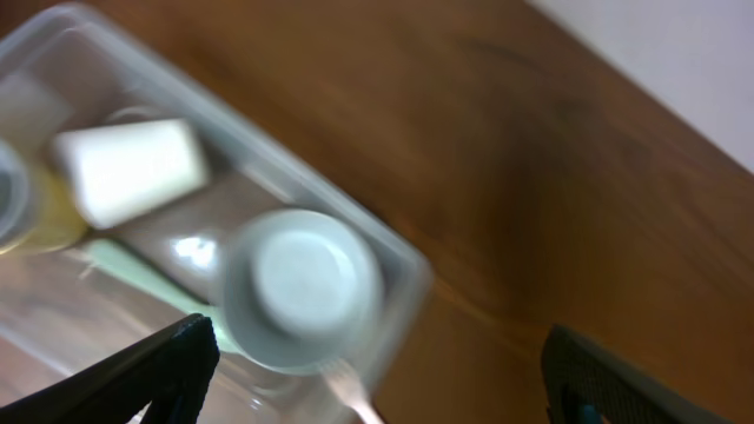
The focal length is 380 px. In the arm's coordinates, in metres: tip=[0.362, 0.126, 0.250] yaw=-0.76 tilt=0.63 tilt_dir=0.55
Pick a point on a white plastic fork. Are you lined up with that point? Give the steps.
White plastic fork: pixel (344, 386)
Where the gripper would land if it went straight down: (321, 300)
Offset right in the image ≈ 0.025 m
Offset up in the image ≈ -0.078 m
Image right, in the arm's axes = (cos(yaw), sin(yaw)) = (cos(-0.76), sin(-0.76)) = (0.725, -0.689)
Image up, in the arm's axes = (-sin(yaw), cos(yaw)) = (0.689, 0.725)
Move = offset right × image right + offset up × image up = 0.025 × (0.725, -0.689) + (-0.078) × (0.689, 0.725) = (-0.036, -0.074) m
New position = tip + move = (0.362, 0.126) + (-0.036, -0.074) = (0.326, 0.052) m
Length of the move = √((-0.036)² + (-0.074)²) = 0.082 m
Lined up (within 0.02 m)? 0.082 ≥ 0.02, so no
